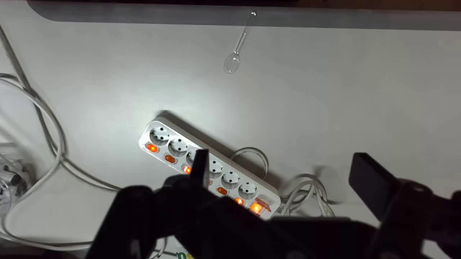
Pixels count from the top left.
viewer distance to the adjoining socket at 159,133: 53.1 cm
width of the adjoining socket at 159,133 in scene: 3.6 cm
